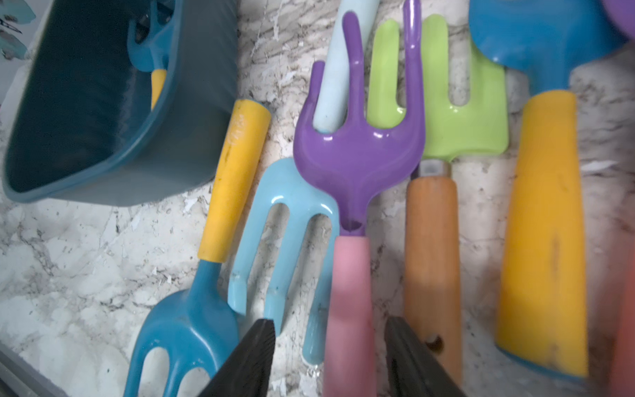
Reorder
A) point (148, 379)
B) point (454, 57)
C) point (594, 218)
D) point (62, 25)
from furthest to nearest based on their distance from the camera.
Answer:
point (62, 25), point (148, 379), point (454, 57), point (594, 218)

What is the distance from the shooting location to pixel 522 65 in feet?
0.36

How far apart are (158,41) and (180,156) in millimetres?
143

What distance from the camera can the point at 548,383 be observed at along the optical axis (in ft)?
0.30

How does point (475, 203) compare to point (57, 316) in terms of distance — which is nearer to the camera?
point (475, 203)

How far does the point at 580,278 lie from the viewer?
0.08 metres

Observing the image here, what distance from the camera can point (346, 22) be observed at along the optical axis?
130 mm

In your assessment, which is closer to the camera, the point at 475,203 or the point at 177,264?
the point at 475,203

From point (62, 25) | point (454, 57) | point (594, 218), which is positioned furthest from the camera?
point (62, 25)

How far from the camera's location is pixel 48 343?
211 mm

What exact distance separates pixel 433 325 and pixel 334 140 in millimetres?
91

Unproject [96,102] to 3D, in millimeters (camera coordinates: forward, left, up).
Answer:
(222, 205, 83)

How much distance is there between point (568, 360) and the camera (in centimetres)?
7.5

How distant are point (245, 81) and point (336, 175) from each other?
0.13 meters

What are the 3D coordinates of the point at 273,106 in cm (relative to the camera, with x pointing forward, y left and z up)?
(18.0, 3.3, 6.6)

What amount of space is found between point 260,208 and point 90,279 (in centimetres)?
19.1

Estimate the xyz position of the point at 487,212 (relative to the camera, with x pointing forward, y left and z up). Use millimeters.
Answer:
(113, -83, -6)

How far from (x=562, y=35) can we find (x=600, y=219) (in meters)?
0.08

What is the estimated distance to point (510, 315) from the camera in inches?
3.46

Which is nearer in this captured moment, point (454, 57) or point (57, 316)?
point (454, 57)

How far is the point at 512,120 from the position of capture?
0.388ft

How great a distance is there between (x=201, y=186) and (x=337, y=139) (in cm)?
12.2

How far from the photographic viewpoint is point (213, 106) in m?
0.15
